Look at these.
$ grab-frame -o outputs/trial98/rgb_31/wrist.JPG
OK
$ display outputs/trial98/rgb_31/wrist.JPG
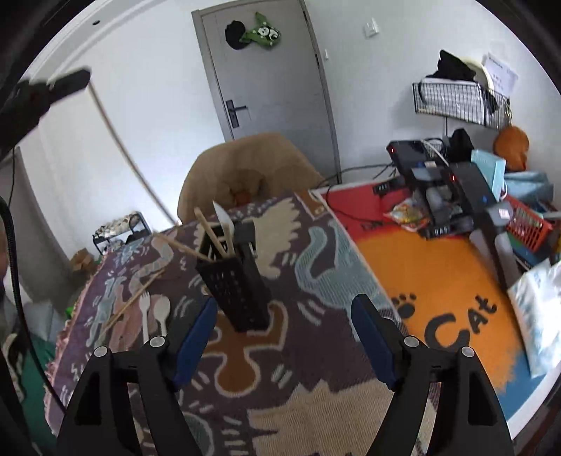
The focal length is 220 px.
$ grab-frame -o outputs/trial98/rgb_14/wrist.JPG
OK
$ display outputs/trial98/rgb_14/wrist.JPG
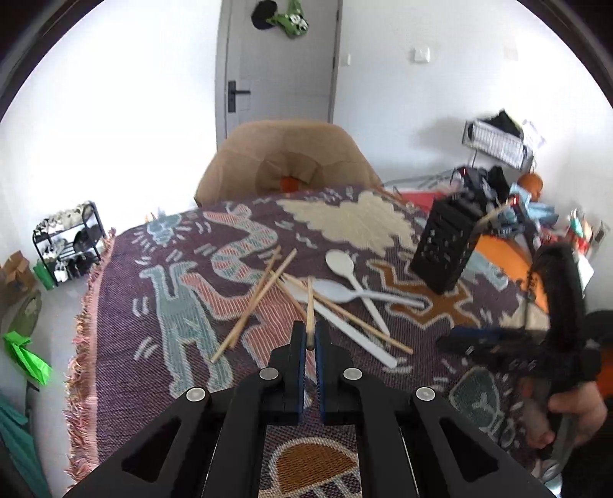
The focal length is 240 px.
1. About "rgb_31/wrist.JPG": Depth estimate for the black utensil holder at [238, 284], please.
The black utensil holder at [238, 284] is at a depth of 9 in.
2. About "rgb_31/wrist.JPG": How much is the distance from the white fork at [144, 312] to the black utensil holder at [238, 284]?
The distance from the white fork at [144, 312] to the black utensil holder at [238, 284] is 9 in.
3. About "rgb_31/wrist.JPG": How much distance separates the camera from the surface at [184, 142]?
The surface at [184, 142] is at a depth of 59 in.
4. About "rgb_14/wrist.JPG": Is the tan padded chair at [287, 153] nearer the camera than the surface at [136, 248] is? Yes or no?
no
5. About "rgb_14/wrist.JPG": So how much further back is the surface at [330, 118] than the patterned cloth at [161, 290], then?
The extra depth of the surface at [330, 118] over the patterned cloth at [161, 290] is 51 in.
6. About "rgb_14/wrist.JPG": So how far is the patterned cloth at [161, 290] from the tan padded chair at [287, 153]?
The 3D distance between the patterned cloth at [161, 290] and the tan padded chair at [287, 153] comes to 23 in.
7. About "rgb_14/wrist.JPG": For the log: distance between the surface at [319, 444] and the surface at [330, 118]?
Measured in 3D, the distance from the surface at [319, 444] to the surface at [330, 118] is 76 in.
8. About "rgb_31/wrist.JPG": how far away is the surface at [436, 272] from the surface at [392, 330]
As the crow flies, the surface at [392, 330] to the surface at [436, 272] is 11 in.
